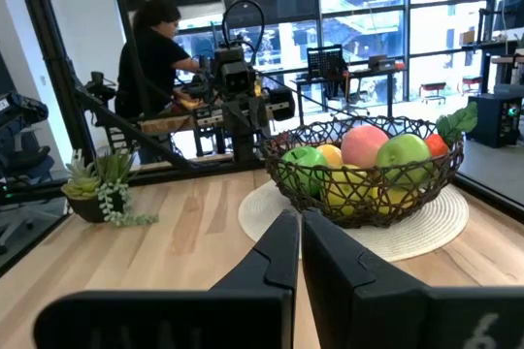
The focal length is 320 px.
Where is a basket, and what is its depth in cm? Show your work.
Pixel: (366, 197)
Opposite edges: (268, 172), (455, 172)
Size in pixels = 455 - 268 = 187 px
Real size: about 26.4 cm
Depth = focal length * real size / size in pixels = 320 * 26.4 / 187 = 45.2 cm
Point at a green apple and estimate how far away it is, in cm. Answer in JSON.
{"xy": [306, 155], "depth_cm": 48.7}
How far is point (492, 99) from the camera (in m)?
2.982
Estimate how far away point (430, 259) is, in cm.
37.6
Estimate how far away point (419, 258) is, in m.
0.379
